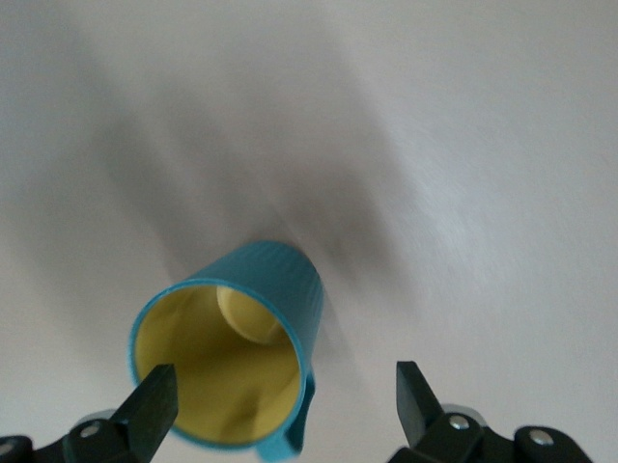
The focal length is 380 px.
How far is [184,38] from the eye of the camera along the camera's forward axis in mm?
230

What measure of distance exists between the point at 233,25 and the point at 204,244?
0.14 m

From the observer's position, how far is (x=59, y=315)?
281 mm

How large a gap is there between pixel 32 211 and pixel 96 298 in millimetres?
77

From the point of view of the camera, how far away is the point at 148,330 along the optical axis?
0.576 ft

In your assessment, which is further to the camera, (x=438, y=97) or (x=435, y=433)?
(x=438, y=97)

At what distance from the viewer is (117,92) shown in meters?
0.24

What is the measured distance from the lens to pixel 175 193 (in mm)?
249

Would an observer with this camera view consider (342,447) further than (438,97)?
Yes

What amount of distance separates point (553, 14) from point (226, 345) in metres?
0.26

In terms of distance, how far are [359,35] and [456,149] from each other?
3.45 inches

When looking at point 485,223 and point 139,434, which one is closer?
point 139,434

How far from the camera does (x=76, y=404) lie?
0.963 ft

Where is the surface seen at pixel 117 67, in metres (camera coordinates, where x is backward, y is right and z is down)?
(-0.239, -0.125, -0.107)

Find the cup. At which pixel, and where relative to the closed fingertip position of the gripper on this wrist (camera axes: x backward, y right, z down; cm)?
[233,362], offset (-4.9, -3.4, 1.4)

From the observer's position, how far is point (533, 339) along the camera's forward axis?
0.767ft

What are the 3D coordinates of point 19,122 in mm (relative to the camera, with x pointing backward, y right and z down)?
(-256, -202, -76)

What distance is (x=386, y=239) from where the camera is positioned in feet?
0.77
